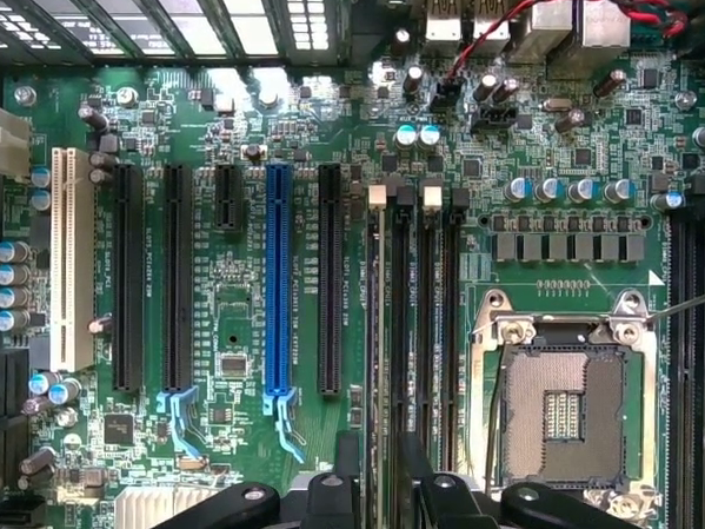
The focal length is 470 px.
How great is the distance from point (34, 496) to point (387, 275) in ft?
0.565

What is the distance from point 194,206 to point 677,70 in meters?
0.207

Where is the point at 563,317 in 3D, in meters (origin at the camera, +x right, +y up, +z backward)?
(0.085, -0.021, -0.187)

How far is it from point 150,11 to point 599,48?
15.5 cm

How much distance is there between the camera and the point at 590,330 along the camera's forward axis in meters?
0.190

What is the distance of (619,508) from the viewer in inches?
7.32

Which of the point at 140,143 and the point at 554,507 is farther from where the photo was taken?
the point at 140,143

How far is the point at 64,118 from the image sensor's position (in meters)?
0.188

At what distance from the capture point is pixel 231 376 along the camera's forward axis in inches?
7.42

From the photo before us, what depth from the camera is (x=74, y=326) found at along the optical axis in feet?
0.571

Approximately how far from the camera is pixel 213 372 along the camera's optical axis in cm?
18.9

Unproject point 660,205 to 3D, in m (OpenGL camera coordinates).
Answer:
(0.125, 0.024, -0.190)

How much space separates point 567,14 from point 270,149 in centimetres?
12.0

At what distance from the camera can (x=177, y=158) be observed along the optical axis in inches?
7.48

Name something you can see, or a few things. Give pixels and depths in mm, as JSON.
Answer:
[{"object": "empty CPU socket", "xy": [561, 415], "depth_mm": 189}]

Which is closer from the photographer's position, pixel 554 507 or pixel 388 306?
pixel 554 507

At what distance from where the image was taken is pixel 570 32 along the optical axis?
0.167 m

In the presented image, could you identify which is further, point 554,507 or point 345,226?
point 345,226
